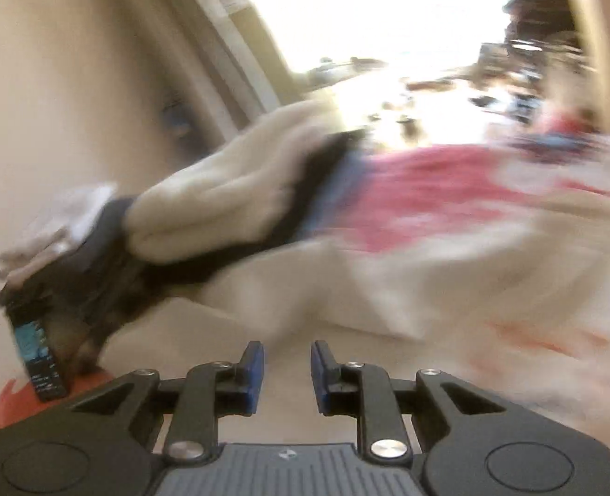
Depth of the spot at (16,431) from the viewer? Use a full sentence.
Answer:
Looking through the camera, the spot at (16,431) is about 4.7 cm away.
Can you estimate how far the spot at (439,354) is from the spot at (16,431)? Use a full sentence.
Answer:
distance from the spot at (16,431) to the spot at (439,354) is roughly 21.9 cm
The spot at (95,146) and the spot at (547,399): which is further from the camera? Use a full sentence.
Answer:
Comparing how far the spot at (95,146) and the spot at (547,399) are from the camera, the farther is the spot at (95,146).
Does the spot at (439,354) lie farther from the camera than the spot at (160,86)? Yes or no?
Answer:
No
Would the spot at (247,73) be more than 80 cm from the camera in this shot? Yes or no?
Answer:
Yes
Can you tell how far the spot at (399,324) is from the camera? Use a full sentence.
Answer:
Judging by eye, the spot at (399,324) is 23.3 cm from the camera.
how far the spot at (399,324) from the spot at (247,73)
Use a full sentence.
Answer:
The real-world distance between the spot at (399,324) and the spot at (247,73) is approximately 156.9 cm.
